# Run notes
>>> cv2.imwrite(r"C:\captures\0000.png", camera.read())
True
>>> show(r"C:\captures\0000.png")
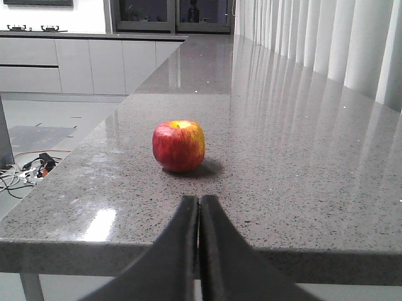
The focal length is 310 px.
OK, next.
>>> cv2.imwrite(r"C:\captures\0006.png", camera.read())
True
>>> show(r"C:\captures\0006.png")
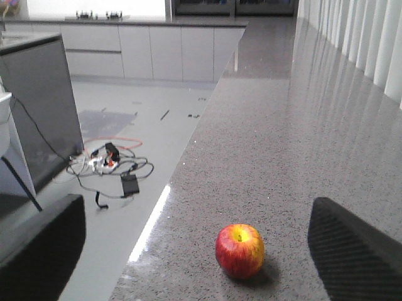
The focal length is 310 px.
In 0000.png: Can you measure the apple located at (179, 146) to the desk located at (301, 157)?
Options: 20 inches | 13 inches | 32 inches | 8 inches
8 inches

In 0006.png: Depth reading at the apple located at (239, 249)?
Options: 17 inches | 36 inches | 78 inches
17 inches

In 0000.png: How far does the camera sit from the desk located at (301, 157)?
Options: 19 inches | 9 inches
19 inches

